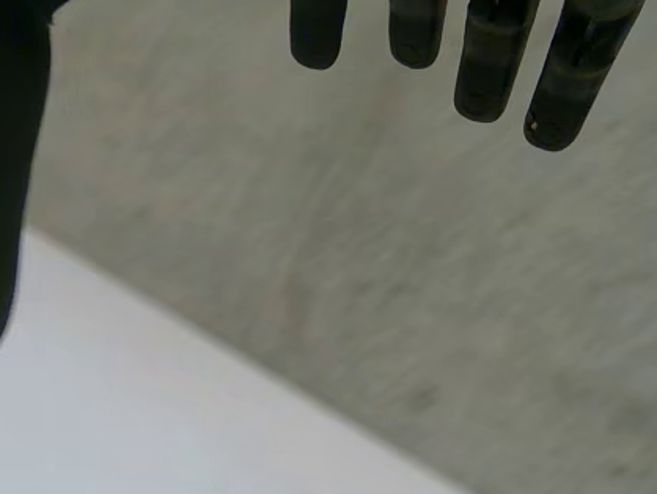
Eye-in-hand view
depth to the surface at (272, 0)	29 in.
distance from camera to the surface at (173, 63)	31 in.
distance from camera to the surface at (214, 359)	28 in.
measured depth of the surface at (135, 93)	31 in.
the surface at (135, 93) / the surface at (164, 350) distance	13 in.
